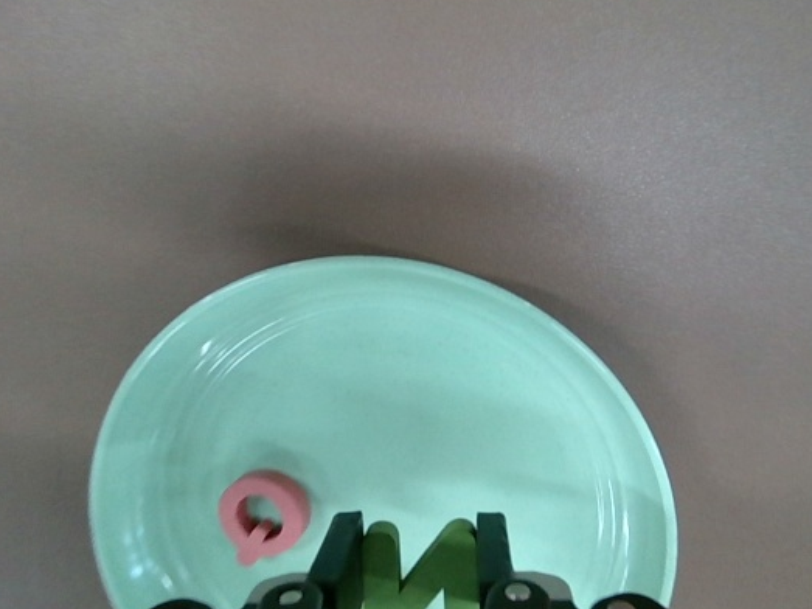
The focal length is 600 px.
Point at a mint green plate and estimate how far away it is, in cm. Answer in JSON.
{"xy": [426, 401], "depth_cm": 20.9}
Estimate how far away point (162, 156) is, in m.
0.200
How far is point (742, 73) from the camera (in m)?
0.181
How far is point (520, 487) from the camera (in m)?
0.213
